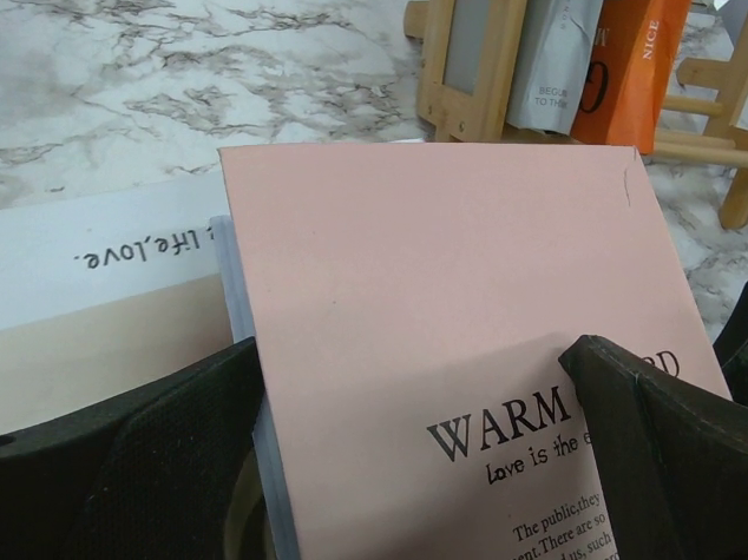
If a plan requires the orange book @ [641, 24] to be right of the gripper in the camera view, is that requirement met? Answer in JSON.
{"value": "yes"}
If a wipe transition reveals the image starting from the right edge, is the gripper revealed before or after the orange book @ [641, 24]? Answer in JSON.
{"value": "after"}
